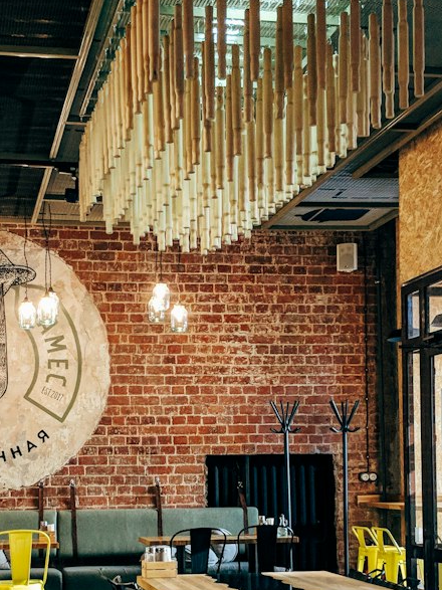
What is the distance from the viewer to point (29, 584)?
29.7 feet

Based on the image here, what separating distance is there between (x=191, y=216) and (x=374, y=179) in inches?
167

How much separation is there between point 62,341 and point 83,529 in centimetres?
195

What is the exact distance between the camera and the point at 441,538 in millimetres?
8158

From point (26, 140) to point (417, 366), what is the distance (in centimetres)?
348

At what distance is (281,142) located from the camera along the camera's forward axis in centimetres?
525

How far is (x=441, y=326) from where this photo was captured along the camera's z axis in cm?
831

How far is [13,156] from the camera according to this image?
9061 millimetres

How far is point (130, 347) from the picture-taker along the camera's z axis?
11.7 meters

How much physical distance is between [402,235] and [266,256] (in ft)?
10.8

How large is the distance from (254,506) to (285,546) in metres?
2.04

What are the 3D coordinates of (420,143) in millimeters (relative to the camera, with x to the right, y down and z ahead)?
(1508, -1129, 8697)

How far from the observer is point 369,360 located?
40.2 feet

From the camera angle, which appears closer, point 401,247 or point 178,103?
point 178,103

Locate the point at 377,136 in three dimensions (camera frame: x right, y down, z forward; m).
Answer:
(1.10, -1.11, 8.14)

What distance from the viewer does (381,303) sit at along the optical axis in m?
12.2

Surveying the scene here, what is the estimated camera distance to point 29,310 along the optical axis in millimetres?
9736

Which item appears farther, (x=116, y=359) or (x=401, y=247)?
(x=116, y=359)

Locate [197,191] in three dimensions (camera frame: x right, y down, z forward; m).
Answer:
(-0.12, -0.52, 5.81)

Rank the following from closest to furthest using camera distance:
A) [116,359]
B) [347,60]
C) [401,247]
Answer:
[347,60]
[401,247]
[116,359]

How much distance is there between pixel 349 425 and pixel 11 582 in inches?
176

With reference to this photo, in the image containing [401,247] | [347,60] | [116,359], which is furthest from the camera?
[116,359]
